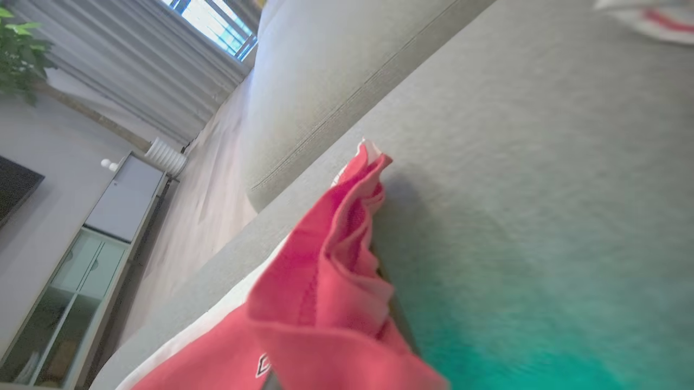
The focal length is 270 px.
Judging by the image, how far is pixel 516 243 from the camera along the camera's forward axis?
9.2 cm

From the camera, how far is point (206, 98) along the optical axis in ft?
10.466

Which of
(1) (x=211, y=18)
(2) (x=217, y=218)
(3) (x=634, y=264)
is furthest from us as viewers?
(1) (x=211, y=18)

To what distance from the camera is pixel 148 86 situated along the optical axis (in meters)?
2.959

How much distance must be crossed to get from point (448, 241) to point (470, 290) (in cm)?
2.2

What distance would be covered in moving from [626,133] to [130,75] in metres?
4.016

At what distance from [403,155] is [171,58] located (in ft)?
12.284

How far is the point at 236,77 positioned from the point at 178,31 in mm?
688

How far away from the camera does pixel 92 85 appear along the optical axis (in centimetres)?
280.8

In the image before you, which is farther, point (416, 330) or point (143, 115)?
point (143, 115)

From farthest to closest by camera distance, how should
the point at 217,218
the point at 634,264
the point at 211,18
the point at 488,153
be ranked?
1. the point at 211,18
2. the point at 217,218
3. the point at 488,153
4. the point at 634,264

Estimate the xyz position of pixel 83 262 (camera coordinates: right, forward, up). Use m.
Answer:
(-1.715, 1.666, -0.298)

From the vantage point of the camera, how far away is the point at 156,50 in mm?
2770

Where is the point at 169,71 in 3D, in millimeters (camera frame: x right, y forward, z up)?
(-1998, 2924, 1627)

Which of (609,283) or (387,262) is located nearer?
(609,283)

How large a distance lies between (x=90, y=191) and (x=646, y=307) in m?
3.182

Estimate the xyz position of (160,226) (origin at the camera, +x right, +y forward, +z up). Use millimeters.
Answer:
(-1646, 2317, -84)

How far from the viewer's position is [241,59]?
10.045ft

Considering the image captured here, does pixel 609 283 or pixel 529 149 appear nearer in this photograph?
pixel 609 283

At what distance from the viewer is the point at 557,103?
4.28 inches

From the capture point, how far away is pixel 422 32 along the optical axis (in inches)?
12.23

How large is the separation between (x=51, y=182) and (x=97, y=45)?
5.296ft

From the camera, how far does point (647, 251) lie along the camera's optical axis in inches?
2.74
